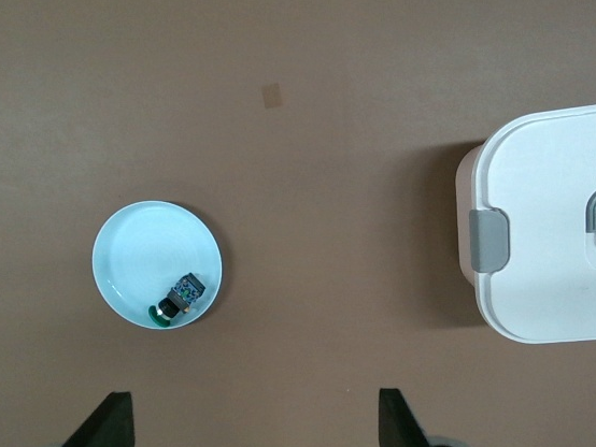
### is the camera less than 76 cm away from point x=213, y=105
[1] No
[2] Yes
[2]

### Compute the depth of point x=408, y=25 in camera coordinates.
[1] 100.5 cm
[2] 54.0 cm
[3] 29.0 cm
[2]

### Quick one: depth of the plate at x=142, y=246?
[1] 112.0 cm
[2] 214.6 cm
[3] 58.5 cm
[3]

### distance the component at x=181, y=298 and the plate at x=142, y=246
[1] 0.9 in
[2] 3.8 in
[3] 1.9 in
[2]

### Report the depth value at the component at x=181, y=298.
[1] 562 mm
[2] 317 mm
[1]

